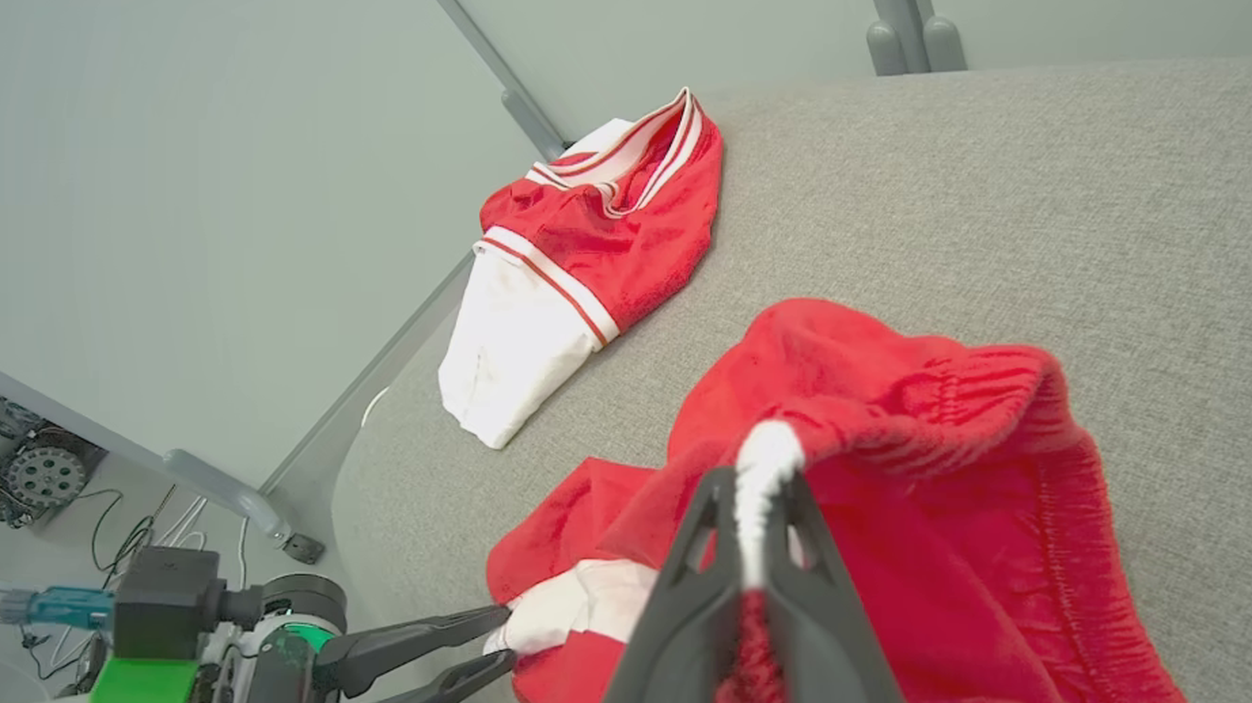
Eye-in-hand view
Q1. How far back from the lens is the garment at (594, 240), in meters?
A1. 0.371

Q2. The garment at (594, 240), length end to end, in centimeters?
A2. 22.5

